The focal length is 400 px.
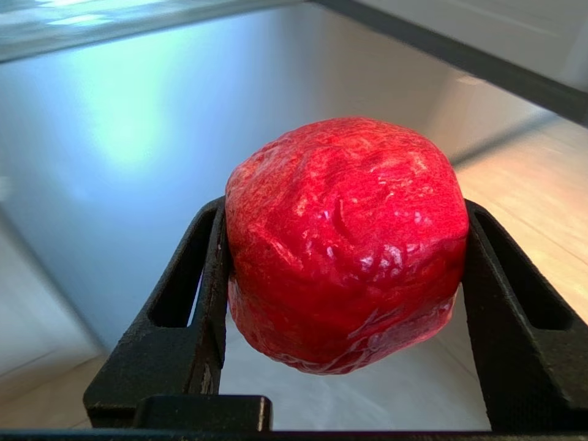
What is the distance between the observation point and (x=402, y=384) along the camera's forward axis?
40.26 inches

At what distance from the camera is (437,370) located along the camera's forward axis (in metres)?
1.044

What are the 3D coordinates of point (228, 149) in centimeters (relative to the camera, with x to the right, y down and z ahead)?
(-13.5, -15.0, 83.9)

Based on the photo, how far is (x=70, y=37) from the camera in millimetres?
585

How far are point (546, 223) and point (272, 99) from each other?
3.788ft

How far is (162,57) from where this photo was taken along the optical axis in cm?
66.0

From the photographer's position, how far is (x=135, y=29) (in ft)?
2.026

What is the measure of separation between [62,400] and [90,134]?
0.725 metres

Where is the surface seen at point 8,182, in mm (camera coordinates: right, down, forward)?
(-454, -62, 655)

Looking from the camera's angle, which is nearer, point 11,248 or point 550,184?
point 11,248

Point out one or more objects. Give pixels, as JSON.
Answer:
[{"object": "red tomato", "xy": [346, 245]}]

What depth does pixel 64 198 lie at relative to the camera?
0.718m

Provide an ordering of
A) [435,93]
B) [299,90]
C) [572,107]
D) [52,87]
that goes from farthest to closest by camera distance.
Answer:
[435,93] → [299,90] → [52,87] → [572,107]

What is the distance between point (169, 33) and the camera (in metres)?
0.645

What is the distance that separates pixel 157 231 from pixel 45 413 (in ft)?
1.844

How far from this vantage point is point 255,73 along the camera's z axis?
2.524ft

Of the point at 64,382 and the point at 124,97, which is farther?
the point at 64,382

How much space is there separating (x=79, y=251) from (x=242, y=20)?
0.532 m
